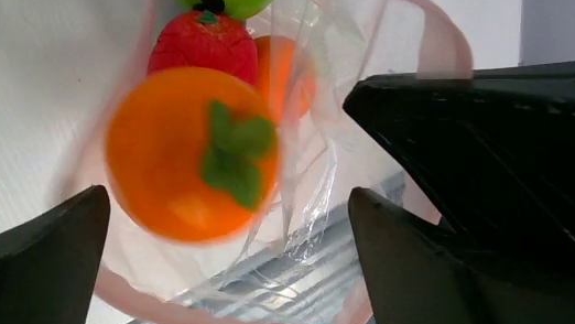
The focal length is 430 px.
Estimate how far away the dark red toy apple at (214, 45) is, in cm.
25.4
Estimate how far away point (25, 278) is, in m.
0.089
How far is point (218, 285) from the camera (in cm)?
42.2
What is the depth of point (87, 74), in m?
0.314
